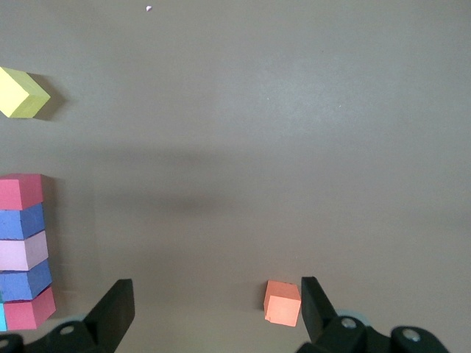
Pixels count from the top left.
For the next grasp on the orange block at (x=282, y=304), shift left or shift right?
right
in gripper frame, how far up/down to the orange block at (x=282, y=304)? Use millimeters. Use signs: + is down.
233
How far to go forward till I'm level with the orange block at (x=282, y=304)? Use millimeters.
365
